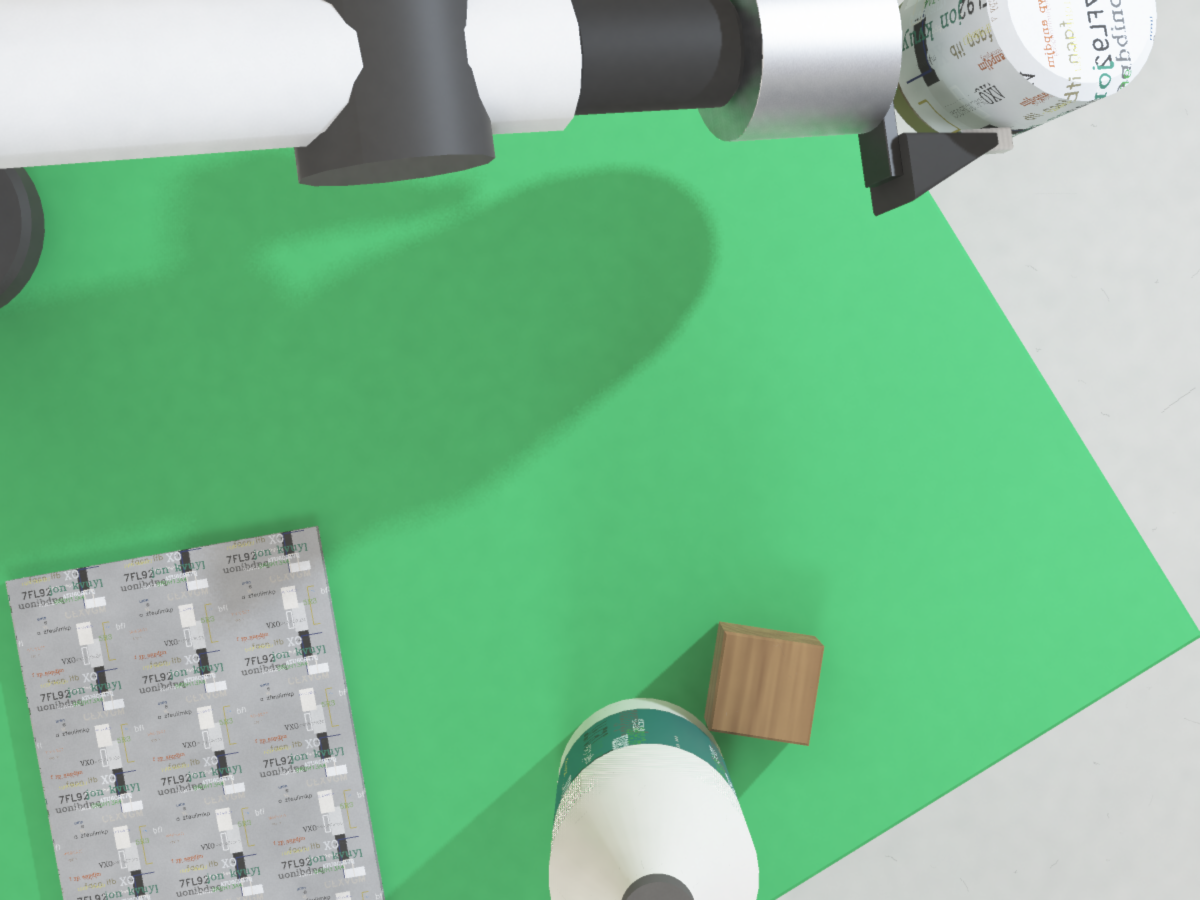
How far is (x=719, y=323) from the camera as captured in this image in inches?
45.77

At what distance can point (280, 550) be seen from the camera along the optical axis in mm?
1156

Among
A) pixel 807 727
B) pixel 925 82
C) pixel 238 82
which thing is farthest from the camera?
pixel 807 727

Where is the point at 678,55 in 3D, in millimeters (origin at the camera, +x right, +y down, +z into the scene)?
(31, -154, 872)

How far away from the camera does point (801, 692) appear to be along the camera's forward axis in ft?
3.662

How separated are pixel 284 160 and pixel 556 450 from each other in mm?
206

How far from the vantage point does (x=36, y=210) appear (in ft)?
3.747

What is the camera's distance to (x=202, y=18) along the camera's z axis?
2.588 feet

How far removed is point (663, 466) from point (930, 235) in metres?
0.183

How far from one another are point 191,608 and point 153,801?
0.335 ft

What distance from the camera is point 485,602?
1166 mm

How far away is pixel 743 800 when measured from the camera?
1168 mm

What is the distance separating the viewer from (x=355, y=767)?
115.8cm

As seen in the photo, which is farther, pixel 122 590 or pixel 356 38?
pixel 122 590

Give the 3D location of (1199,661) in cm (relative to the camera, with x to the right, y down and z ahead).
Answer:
(51.6, 18.2, 192.7)

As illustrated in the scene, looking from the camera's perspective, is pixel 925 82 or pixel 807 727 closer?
pixel 925 82

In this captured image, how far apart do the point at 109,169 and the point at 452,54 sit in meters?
0.387
